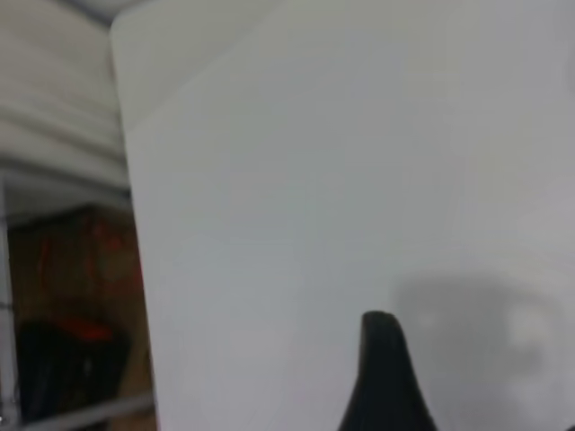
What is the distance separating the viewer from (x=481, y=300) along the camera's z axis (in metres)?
0.537

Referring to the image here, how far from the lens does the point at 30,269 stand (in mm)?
2030

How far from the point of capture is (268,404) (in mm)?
595

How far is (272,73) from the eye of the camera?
63.9cm

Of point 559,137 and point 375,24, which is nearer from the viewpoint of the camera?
point 559,137

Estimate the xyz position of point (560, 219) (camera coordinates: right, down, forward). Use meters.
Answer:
(0.250, -0.002, 0.522)

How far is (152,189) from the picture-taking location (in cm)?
67.5

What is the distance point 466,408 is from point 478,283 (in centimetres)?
11.9

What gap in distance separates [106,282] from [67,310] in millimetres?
184

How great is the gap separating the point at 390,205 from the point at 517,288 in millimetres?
146

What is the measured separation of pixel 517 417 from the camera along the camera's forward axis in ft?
1.689

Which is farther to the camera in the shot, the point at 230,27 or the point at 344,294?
the point at 230,27

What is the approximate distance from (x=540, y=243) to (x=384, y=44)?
263mm

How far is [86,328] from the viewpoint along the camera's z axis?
183.2cm

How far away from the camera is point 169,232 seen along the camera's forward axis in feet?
2.166

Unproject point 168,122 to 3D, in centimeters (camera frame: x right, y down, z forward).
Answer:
(-15.4, -12.3, 67.8)

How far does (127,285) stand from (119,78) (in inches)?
50.49

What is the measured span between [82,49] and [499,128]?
0.548 metres

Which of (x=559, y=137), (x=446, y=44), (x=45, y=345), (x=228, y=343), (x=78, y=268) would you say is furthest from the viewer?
(x=78, y=268)

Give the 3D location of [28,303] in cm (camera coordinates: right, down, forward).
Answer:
(-96.2, 29.5, 201.6)

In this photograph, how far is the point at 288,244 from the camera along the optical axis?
608 mm

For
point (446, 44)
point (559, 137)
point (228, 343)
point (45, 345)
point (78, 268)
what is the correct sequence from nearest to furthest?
point (559, 137)
point (446, 44)
point (228, 343)
point (45, 345)
point (78, 268)

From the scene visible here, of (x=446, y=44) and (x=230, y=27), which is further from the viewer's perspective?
(x=230, y=27)
